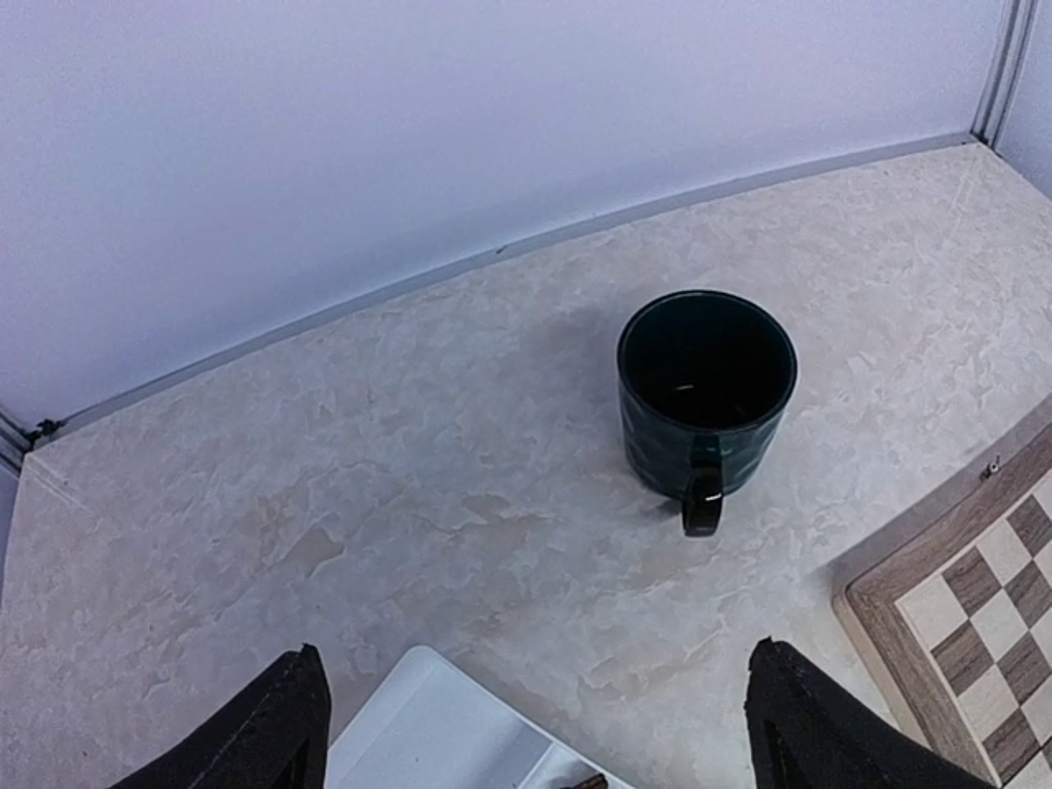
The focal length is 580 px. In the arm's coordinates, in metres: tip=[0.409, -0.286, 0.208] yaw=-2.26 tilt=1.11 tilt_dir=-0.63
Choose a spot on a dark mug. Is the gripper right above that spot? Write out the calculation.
Dark mug: pixel (707, 387)
Where the gripper would land: (584, 741)
Error right in the picture: about 0.086 m
Error up in the picture: about 0.189 m
Picture right, in the arm's axes = (cos(yaw), sin(yaw)) = (cos(-2.26), sin(-2.26)) = (-0.636, -0.772)
Picture up, in the arm's axes = (-sin(yaw), cos(yaw)) = (0.772, -0.636)
Move = error right * picture right + error up * picture up = 0.086 * (-0.636, -0.772) + 0.189 * (0.772, -0.636) = (0.091, -0.187) m
Goal = tip + move = (0.409, -0.286) + (0.091, -0.187) = (0.500, -0.473) m
Length of the move = sqrt(0.091^2 + (-0.187)^2) = 0.208 m
Lined up (within 0.02 m)? 0.208 >= 0.02, so no
